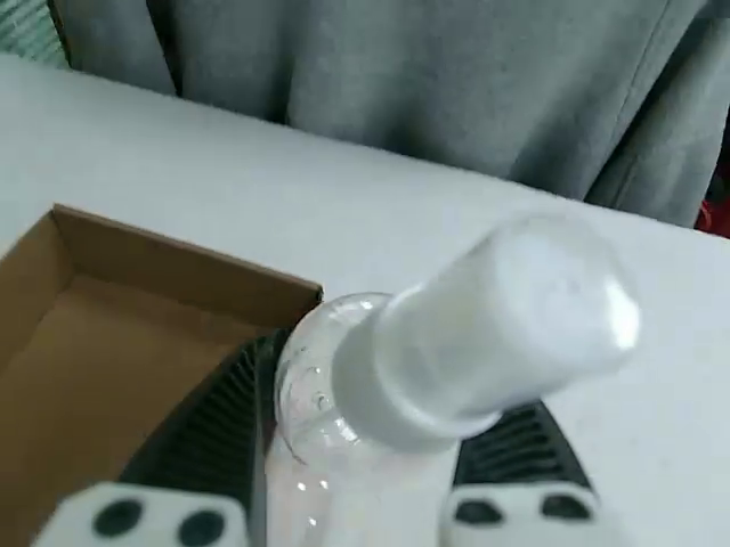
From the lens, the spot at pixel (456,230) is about 38.5 cm away.
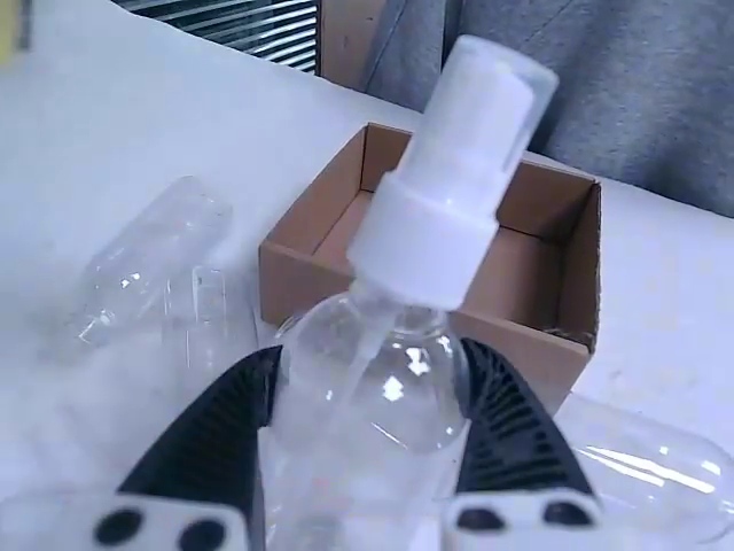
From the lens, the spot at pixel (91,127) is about 39.1 cm away.
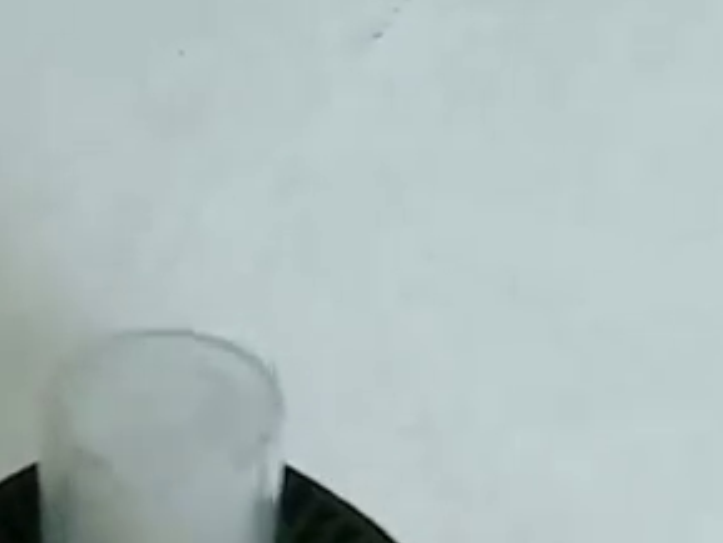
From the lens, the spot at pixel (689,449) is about 19.2 cm away.
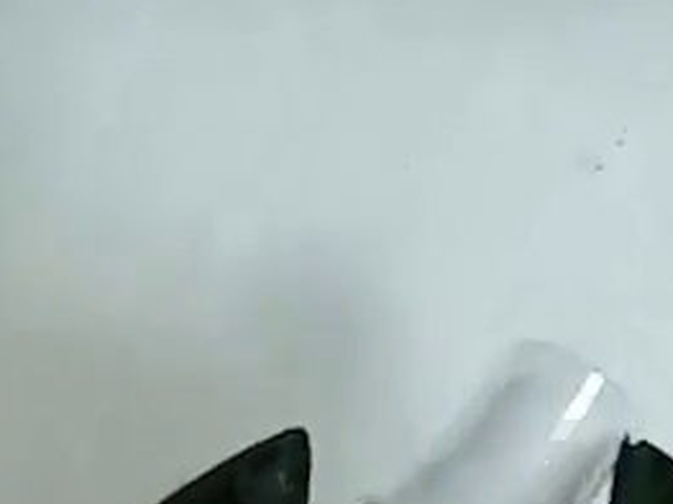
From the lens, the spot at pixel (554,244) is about 19.6 cm away.
